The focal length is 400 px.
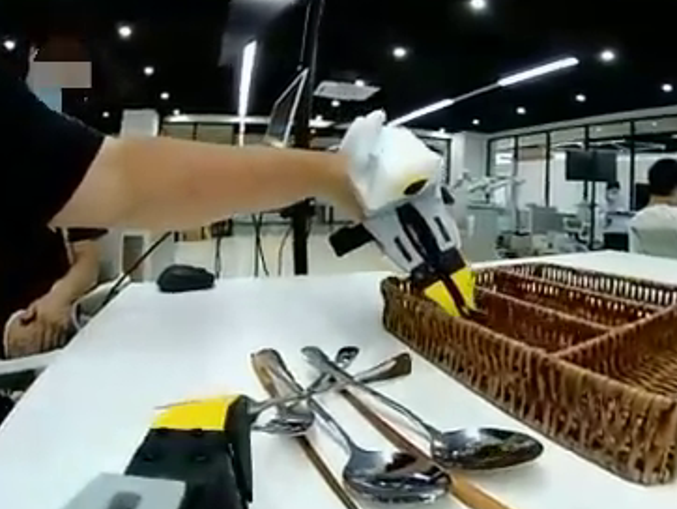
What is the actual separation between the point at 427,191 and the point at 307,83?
23.76 inches

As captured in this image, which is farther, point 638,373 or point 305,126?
point 305,126

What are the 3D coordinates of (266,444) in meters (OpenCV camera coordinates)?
(-0.050, 0.112, 0.218)

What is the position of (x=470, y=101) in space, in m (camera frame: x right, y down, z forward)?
(1.711, -2.086, 4.869)

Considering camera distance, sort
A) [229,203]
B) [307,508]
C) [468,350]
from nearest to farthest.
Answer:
[307,508]
[468,350]
[229,203]

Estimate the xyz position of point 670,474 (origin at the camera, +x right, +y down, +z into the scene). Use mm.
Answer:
(150, 117, 121)

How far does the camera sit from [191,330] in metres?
0.415

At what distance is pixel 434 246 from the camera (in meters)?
0.352

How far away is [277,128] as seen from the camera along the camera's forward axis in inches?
34.75

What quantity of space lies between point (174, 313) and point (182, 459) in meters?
0.434

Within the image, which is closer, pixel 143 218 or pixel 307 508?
pixel 307 508

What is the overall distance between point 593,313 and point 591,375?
21.1 centimetres

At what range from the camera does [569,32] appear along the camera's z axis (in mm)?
3015

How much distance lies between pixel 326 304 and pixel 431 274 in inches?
8.55

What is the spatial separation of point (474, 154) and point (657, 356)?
5486 millimetres

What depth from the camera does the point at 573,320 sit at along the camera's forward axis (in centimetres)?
26.5

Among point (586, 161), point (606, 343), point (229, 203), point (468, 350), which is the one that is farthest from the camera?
point (586, 161)

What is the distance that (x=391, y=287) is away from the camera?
1.319 feet

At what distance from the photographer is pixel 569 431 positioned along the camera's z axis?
0.580 ft

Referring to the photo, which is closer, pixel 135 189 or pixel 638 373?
pixel 638 373

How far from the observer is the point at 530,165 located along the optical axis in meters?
4.914

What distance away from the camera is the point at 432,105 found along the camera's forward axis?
501.4 cm

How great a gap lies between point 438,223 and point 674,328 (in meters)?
0.239
